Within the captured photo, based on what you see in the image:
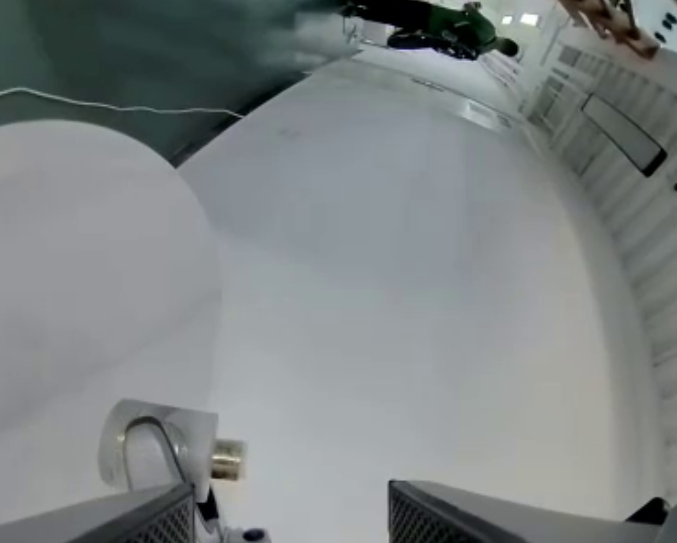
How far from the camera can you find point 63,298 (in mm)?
169

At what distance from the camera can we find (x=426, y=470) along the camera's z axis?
1.685 feet

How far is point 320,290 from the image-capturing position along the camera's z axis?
2.582 ft

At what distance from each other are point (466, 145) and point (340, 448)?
1.954 m

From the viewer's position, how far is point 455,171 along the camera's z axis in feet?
4.826

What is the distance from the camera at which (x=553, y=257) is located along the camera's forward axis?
46.87 inches

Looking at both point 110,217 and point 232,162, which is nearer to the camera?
point 110,217

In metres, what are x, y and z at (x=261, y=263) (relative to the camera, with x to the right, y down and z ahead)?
(-0.227, -0.030, 0.817)

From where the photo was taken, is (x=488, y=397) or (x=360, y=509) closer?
(x=360, y=509)

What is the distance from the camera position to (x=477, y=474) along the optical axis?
0.524 m

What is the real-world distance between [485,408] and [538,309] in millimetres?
515

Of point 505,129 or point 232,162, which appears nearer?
point 232,162

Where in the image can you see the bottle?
(195, 432)

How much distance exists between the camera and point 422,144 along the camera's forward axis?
5.304 ft

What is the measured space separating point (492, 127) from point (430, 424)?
2.640 metres

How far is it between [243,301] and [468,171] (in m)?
1.414

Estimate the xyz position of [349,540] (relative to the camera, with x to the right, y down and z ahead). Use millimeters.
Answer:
(37, 530, 389)

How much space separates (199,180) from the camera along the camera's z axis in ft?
3.422
